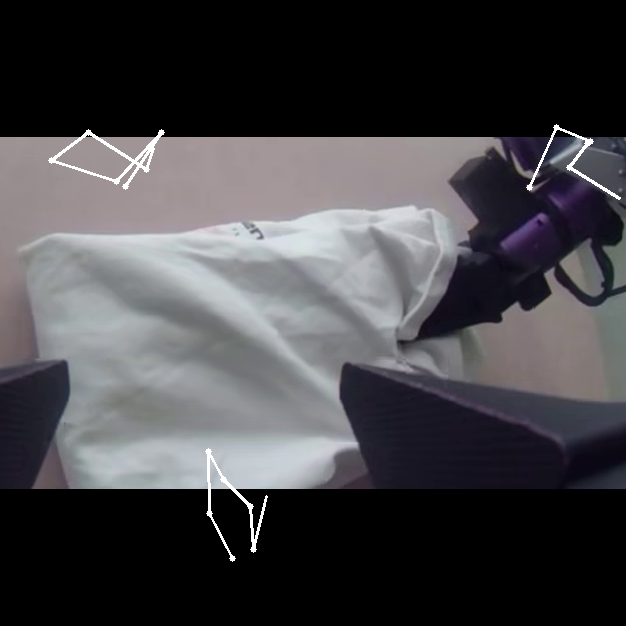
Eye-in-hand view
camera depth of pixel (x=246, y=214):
33.4 centimeters
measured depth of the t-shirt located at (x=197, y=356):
21.0 centimeters
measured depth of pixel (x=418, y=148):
48.8 centimeters
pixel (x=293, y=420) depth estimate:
23.0 centimeters
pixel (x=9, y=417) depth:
7.1 centimeters
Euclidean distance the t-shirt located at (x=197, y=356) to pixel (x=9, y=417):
13.9 centimeters
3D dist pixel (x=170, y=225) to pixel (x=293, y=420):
15.8 centimeters
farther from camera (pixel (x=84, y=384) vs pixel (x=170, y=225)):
Pixel (x=170, y=225)
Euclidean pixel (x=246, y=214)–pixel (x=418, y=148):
25.6 centimeters
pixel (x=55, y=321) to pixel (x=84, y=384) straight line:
3.3 centimeters
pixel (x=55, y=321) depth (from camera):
18.8 centimeters
